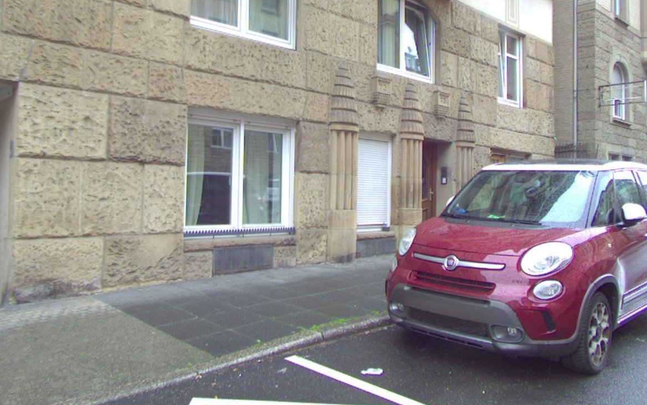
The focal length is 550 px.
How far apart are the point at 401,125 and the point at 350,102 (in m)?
1.60

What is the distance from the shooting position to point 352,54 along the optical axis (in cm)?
929

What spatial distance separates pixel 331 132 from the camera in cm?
893

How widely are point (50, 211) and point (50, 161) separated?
1.75 ft

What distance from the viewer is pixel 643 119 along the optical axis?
20.0 m

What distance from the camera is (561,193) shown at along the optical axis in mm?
7223

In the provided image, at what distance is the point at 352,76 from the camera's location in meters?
9.29

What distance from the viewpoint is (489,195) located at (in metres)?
6.67

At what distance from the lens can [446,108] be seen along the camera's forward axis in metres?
11.2

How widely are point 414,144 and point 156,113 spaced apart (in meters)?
5.19

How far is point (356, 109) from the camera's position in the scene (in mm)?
9189

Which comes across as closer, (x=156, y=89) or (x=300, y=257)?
(x=156, y=89)

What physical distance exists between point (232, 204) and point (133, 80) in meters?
2.23

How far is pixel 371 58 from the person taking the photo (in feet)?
31.5

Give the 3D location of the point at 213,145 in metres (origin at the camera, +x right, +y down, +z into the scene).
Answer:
(-2.37, -1.19, 11.68)

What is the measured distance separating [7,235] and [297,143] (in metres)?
4.27

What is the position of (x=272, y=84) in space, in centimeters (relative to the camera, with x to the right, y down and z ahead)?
(-76, -166, 798)

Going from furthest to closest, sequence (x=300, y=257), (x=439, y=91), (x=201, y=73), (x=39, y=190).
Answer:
(x=439, y=91)
(x=300, y=257)
(x=201, y=73)
(x=39, y=190)

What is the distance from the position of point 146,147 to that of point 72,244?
1.40 meters

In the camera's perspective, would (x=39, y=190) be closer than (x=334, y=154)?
Yes

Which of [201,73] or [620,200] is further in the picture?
[201,73]

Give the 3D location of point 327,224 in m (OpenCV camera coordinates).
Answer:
(0.05, 0.33, 8.90)

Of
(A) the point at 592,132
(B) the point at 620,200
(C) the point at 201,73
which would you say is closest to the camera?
(B) the point at 620,200
